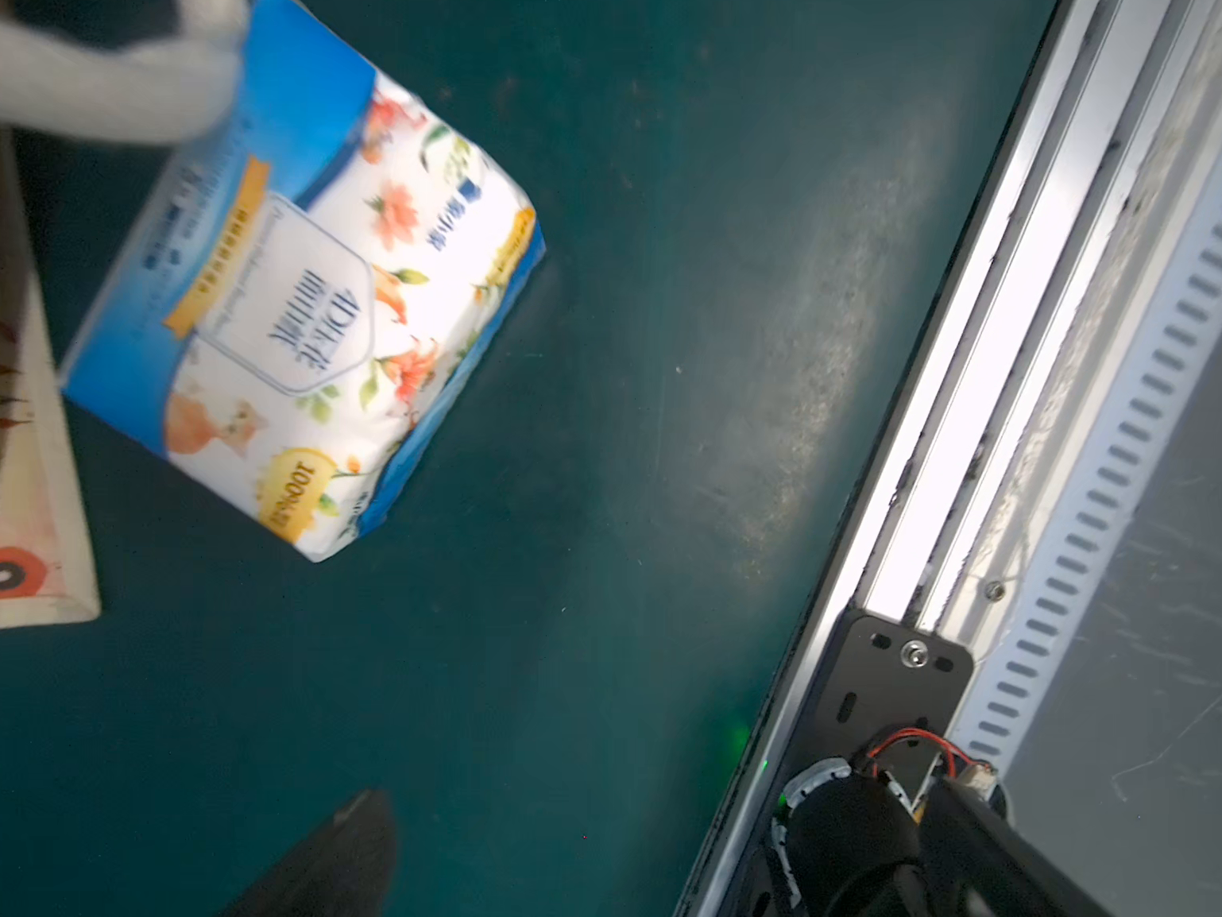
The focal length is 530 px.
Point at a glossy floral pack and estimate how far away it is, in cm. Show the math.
Position in the image: (332, 251)
Edge pixels: (189, 474), (415, 98)
Apparent size = √((415 - 189)² + (474 - 98)²) = 439 px
Real size ≈ 12.2 cm
Depth = focal length · real size / apparent size = 530 · 12.2 / 439 = 14.7 cm
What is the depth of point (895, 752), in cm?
26.1
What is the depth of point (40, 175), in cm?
20.3
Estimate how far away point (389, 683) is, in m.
0.250
